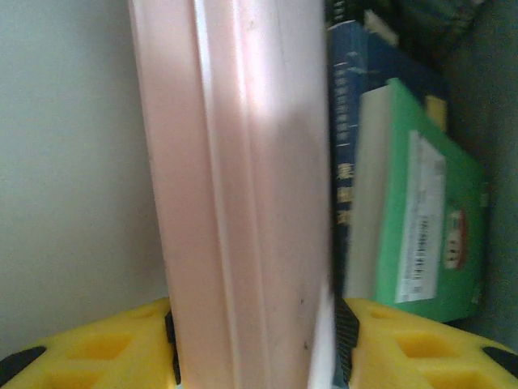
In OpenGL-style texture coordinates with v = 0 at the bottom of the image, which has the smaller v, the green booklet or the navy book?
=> the green booklet
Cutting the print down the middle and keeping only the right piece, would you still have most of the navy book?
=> yes
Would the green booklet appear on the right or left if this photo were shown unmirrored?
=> right
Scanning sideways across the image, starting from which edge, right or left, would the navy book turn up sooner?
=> right
